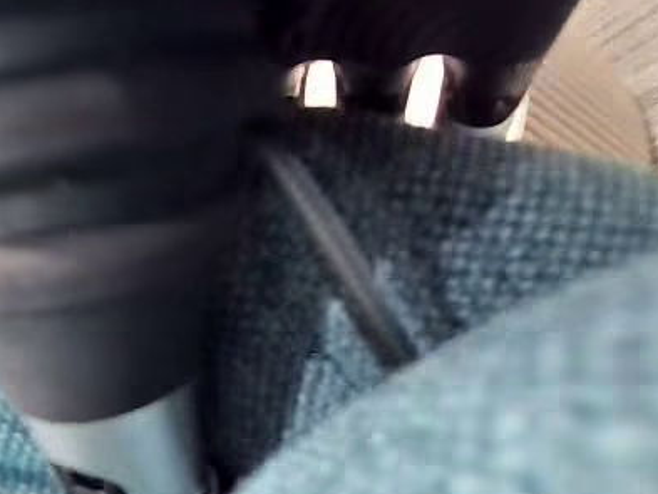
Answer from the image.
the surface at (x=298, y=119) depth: 8 centimetres
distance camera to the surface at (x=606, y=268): 7 centimetres
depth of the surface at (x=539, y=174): 8 centimetres
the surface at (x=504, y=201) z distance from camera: 8 centimetres
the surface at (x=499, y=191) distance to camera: 8 centimetres
